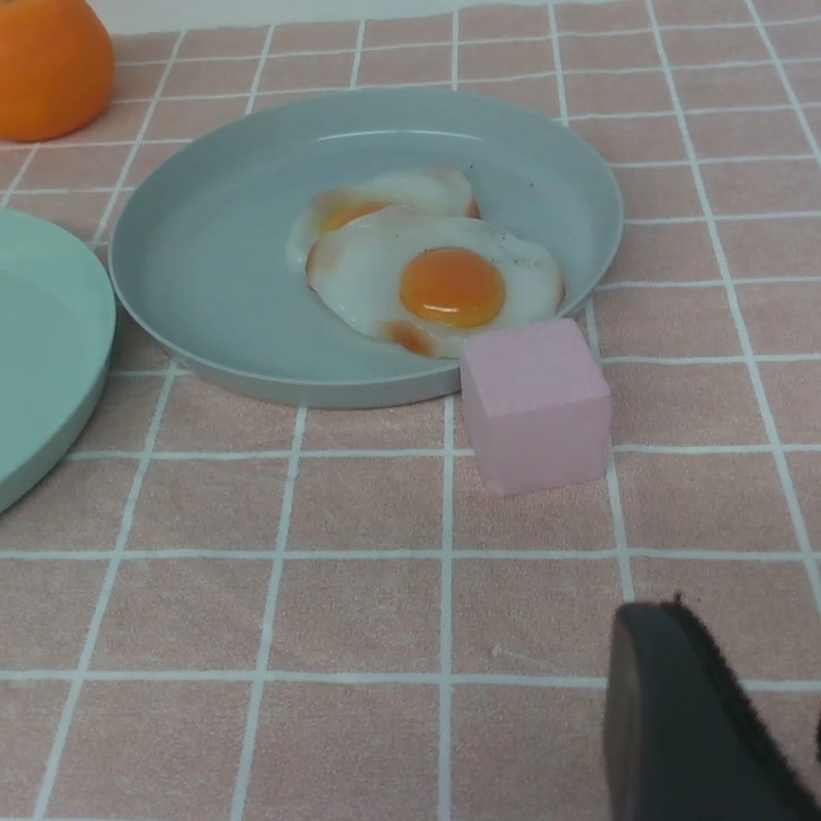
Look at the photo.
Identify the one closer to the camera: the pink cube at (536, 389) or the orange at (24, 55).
the pink cube

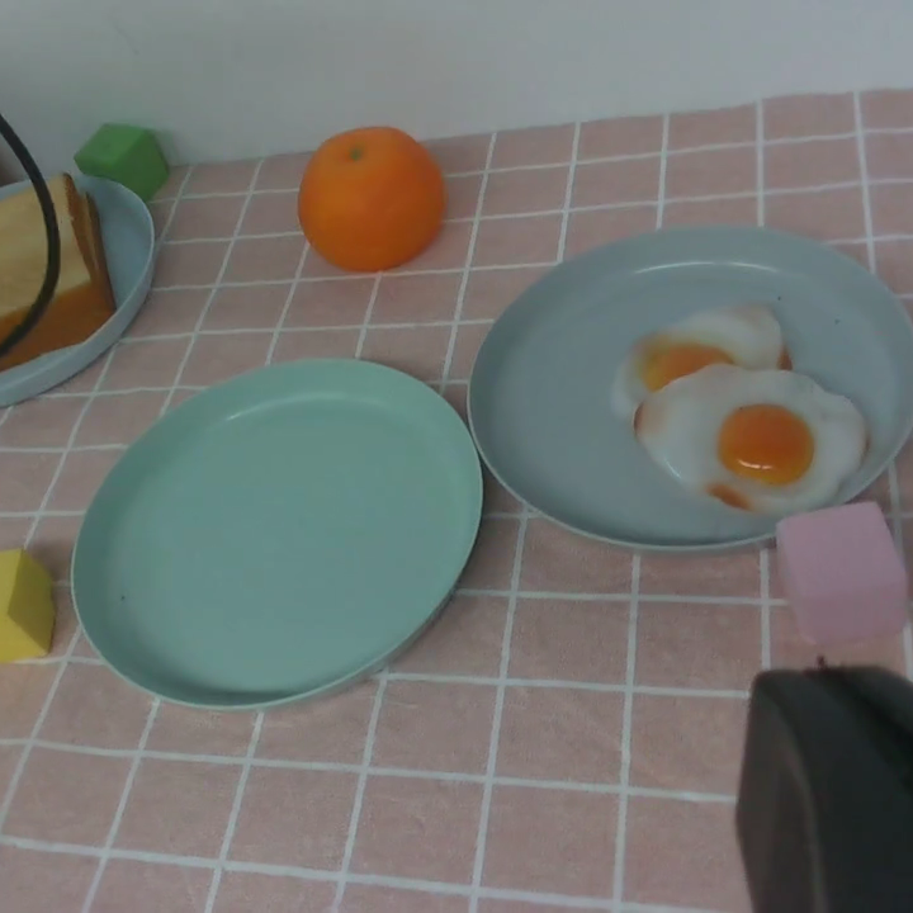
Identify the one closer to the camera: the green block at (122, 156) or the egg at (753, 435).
the egg

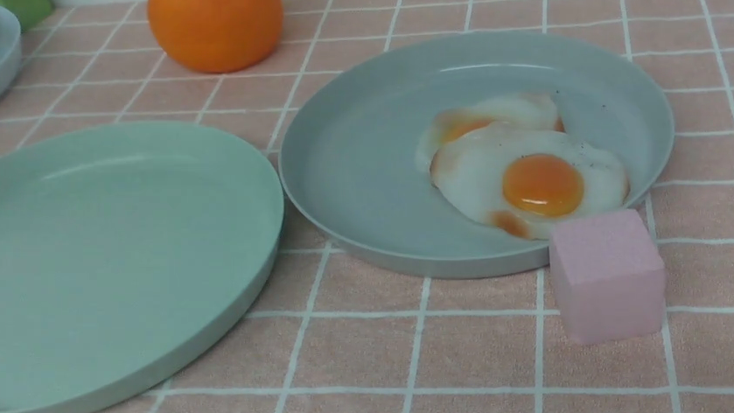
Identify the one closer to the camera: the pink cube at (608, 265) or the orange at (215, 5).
the pink cube

